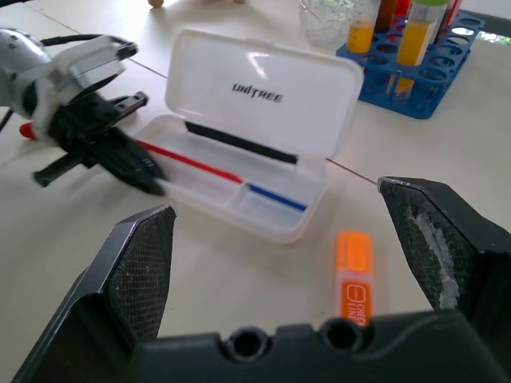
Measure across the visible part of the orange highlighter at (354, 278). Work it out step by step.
True size ≈ 2.8 cm
Edge pixels: (335, 278), (373, 278)
Size in pixels = 373 − 335 = 38 px
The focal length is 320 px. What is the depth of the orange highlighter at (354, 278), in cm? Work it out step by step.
Distance from the camera = focal length × true size / size in pixels = 320 × 2.8 / 38 = 23.6 cm
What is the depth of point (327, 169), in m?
0.320
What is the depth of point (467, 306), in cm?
6.2
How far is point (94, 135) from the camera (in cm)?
27.6
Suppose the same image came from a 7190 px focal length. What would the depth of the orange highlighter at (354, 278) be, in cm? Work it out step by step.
Distance from the camera = focal length × true size / size in pixels = 7190 × 2.8 / 38 = 529.8 cm
